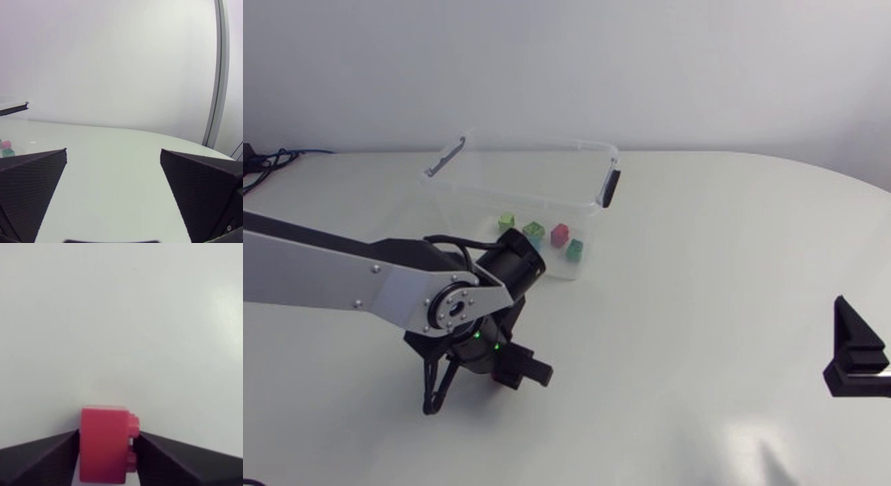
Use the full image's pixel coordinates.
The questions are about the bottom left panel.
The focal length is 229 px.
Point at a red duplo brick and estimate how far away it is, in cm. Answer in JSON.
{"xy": [102, 450], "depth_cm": 9.4}
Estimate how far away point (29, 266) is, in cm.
13.1
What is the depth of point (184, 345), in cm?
12.3
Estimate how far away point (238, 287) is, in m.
0.126
